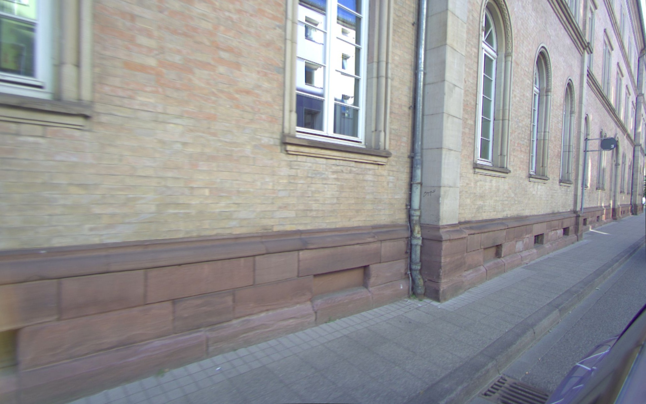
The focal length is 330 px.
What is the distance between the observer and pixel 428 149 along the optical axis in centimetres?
443

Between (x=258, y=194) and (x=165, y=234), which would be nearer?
(x=165, y=234)

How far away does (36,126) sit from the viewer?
2023 mm

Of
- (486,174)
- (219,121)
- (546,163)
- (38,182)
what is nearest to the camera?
(38,182)

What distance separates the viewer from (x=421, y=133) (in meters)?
4.38

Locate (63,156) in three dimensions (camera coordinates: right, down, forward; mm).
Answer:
(-1619, -256, 2116)

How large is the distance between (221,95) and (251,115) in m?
0.30

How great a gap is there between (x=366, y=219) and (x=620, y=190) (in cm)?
2491

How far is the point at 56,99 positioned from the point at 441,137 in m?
3.88

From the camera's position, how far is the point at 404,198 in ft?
14.6

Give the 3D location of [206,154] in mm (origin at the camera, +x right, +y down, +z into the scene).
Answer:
(-915, -343, 2714)

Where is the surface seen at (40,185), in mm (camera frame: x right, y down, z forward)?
(-1704, -76, 2043)

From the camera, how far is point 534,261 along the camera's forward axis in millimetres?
6777

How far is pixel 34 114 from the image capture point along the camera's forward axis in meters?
2.00

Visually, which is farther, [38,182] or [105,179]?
[105,179]

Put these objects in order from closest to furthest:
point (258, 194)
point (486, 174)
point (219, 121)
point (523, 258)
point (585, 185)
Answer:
point (219, 121) < point (258, 194) < point (486, 174) < point (523, 258) < point (585, 185)

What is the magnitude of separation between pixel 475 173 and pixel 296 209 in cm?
328

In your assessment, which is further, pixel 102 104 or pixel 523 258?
pixel 523 258

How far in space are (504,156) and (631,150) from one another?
1067 inches

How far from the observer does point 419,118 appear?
437cm

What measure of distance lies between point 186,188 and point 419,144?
9.86ft

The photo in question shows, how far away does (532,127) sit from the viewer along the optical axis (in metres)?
8.32

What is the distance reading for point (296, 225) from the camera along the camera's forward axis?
10.9 feet
